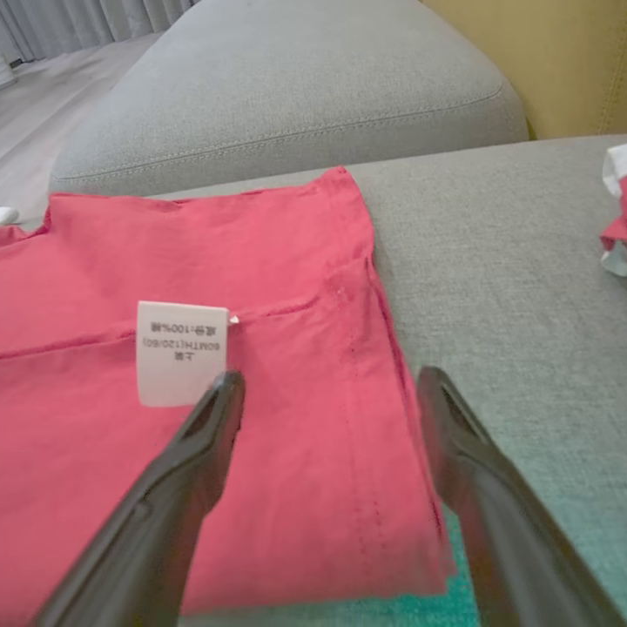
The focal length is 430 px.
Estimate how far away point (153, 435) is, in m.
0.14
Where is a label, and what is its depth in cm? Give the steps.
Location: (182, 329)
Endpoints: (178, 405), (183, 303)
Size in the image = sqrt((183 - 178)**2 + (405 - 303)**2) = 102 px
Real size ~ 3.2 cm
Distance = focal length * real size / size in the image = 430 * 3.2 / 102 = 13.5 cm
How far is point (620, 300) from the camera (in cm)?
15.8
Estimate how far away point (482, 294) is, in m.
0.17
